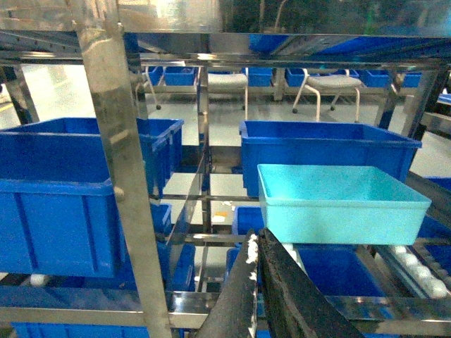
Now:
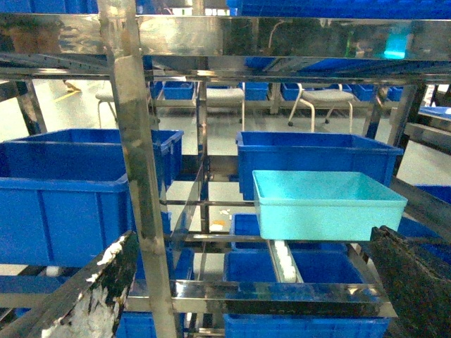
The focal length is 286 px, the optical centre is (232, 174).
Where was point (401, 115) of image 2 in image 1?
[418, 104]
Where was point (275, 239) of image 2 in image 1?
[282, 242]
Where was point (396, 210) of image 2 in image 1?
[417, 212]
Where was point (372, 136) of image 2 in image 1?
[385, 126]
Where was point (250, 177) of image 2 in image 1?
[255, 171]
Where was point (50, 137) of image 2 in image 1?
[41, 127]
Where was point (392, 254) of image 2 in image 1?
on the gripper
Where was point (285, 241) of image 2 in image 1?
[294, 244]
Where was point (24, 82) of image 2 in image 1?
[11, 67]
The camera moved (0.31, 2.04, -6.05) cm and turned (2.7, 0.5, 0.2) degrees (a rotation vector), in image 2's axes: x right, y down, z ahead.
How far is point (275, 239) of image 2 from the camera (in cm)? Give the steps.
Match in image 1: (282, 242)
Lens distortion: small
Corrected for the turn = (282, 242) rotated by (-2.7, -0.5, -0.2) degrees = (280, 256)
Disparity in y = 256 - 239 = 17 px
Pixels from centre = 256 - 174 = 82 px
Depth = (focal length * move down - pixels from centre * move ahead) / disparity = (286 * 2.04 - 82 * (-6.05)) / 17 = (583.44 - (-496.1)) / 17 = 1079.54 / 17 = 63.5 cm
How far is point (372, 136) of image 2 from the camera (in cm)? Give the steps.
Match in image 1: (385, 126)
Lens distortion: small
Corrected for the turn = (385, 126) rotated by (-2.7, -0.5, -0.2) degrees = (381, 139)
Disparity in x = 381 - 372 = 9 px, too small to triangulate
Estimated depth ~ 110.3 cm
